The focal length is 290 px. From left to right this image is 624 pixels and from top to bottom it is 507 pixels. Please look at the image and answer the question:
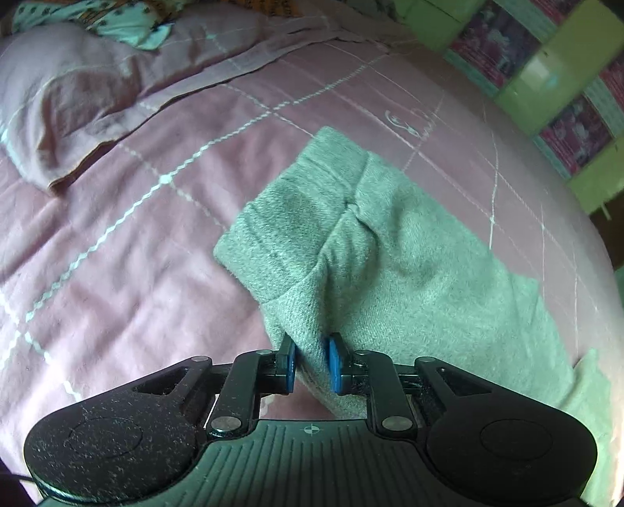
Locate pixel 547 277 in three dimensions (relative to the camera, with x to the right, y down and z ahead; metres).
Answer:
(0.415, 0.006, 0.396)

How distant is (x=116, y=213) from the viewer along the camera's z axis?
0.167 meters

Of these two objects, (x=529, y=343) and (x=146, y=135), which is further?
(x=529, y=343)

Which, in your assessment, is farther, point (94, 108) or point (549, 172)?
point (549, 172)

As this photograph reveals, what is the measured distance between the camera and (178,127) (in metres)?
0.219

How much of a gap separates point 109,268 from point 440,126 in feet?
1.706

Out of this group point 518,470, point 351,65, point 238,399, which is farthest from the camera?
point 351,65

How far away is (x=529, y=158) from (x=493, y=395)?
103.5 centimetres

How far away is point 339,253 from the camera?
163 mm

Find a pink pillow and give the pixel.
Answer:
[70,101]

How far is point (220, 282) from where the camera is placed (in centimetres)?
17.9

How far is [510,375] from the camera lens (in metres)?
0.227

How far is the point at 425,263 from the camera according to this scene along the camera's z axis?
21.6cm

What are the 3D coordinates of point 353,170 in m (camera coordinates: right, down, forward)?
(0.028, -0.072, 0.194)

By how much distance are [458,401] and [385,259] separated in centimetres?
13.9

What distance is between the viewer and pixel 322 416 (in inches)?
6.32

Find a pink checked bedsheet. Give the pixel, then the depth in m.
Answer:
(137, 254), 0.164 m

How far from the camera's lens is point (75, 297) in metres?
0.135

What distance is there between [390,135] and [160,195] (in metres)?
0.308
